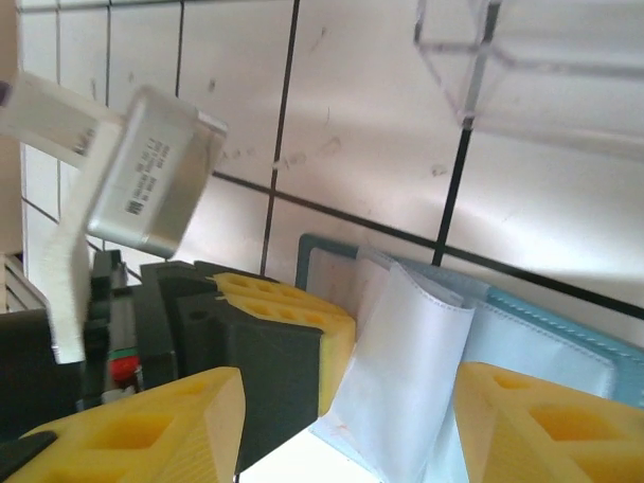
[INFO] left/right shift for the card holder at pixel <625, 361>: Right: 89mm
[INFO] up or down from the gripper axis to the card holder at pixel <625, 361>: Down
